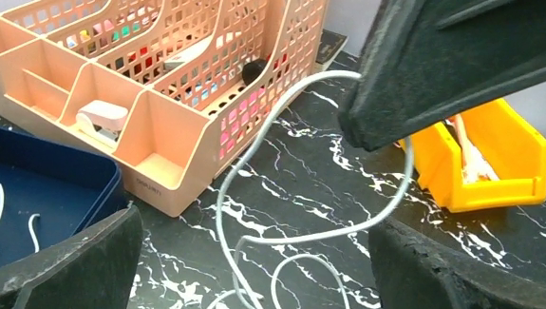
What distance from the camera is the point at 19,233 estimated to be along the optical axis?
0.369 metres

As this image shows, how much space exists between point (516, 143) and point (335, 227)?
242 millimetres

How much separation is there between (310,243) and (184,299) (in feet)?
0.440

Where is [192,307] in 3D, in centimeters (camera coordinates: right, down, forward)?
(-6.9, 13.1, 34.3)

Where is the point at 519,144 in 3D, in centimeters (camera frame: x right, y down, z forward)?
(28.4, -1.1, 48.0)

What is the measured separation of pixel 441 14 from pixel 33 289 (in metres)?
0.115

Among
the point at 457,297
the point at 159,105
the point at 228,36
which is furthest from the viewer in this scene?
the point at 228,36

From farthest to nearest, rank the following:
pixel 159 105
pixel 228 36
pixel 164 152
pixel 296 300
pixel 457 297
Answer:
1. pixel 228 36
2. pixel 164 152
3. pixel 159 105
4. pixel 296 300
5. pixel 457 297

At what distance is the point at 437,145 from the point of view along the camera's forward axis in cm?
45.6

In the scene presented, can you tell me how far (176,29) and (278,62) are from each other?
0.532 ft

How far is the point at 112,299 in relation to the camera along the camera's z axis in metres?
0.117

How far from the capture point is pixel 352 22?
73.6cm

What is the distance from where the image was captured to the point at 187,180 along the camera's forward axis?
15.62 inches

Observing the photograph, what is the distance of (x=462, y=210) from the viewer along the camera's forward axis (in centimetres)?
44.0

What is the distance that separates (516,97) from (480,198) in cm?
27.7

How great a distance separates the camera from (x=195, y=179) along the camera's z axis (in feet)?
1.351

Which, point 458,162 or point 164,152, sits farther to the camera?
point 164,152

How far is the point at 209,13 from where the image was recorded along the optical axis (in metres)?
0.602

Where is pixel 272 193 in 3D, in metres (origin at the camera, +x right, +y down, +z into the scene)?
(-0.001, 0.043, 0.453)

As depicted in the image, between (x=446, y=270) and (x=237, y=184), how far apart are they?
0.372 metres

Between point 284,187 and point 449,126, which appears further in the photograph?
point 449,126

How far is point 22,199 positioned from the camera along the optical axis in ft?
1.305

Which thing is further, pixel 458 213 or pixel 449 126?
pixel 449 126
